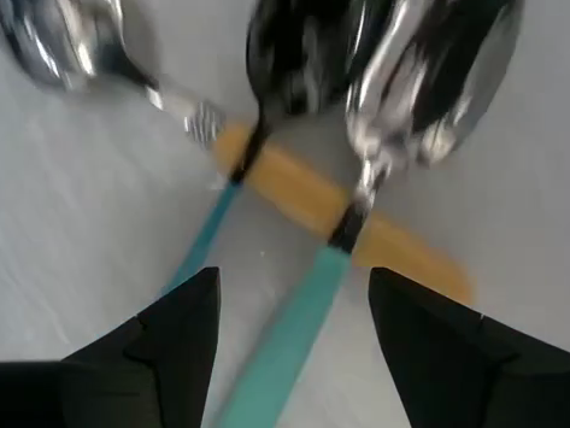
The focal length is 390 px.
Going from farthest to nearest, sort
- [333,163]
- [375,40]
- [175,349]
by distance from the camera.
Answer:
[333,163] → [375,40] → [175,349]

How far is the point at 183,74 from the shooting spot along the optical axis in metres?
0.14

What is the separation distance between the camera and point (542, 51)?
138mm

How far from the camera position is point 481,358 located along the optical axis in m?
0.06

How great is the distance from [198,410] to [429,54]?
0.10 meters

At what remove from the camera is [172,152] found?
14.4 centimetres

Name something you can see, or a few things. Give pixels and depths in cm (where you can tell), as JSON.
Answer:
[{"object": "black-bowled teal spoon", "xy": [285, 51]}, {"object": "teal handle", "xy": [306, 297]}, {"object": "orange-handled spoon", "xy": [376, 232], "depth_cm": 13.3}]

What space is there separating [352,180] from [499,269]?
64 millimetres

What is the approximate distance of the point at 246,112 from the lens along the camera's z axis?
14.1cm

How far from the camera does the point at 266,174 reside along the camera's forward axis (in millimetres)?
128

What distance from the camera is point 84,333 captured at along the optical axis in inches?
5.99

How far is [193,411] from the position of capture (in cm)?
8.0

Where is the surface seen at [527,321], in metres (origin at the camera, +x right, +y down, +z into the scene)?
(0.088, 0.039, 0.147)

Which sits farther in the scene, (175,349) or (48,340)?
(48,340)

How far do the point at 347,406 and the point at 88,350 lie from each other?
12.0cm

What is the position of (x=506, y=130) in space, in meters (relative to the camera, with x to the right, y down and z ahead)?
(0.077, -0.029, 0.141)

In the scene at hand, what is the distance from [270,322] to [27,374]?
0.12 metres
